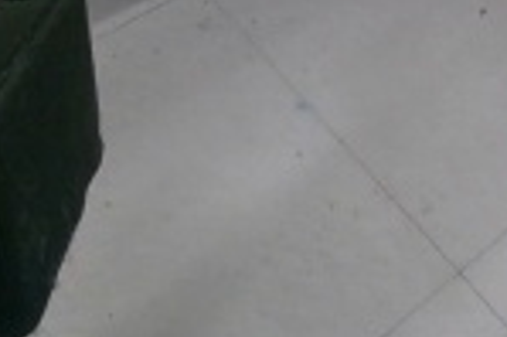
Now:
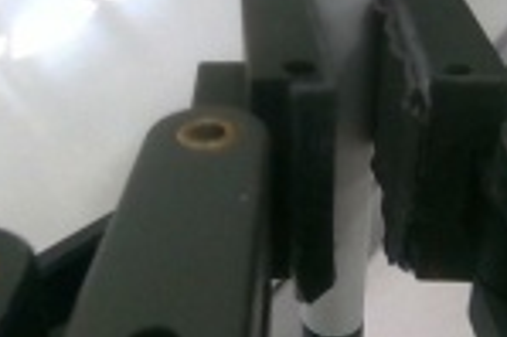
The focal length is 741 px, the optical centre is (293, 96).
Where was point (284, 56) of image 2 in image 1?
on the gripper
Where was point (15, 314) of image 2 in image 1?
on the gripper
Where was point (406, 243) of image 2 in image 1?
on the gripper
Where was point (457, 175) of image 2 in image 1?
on the gripper
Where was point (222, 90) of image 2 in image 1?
on the gripper
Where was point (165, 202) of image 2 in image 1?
on the gripper
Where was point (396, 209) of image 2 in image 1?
on the gripper
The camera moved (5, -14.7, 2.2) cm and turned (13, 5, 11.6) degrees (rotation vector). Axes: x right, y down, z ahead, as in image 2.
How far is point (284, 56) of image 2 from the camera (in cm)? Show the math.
Same point in image 1: it moves with the camera, so can't triangulate
Depth by eye ≈ 9.0 cm
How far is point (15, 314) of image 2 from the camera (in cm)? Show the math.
Same point in image 1: it moves with the camera, so can't triangulate
Depth by eye ≈ 6.1 cm
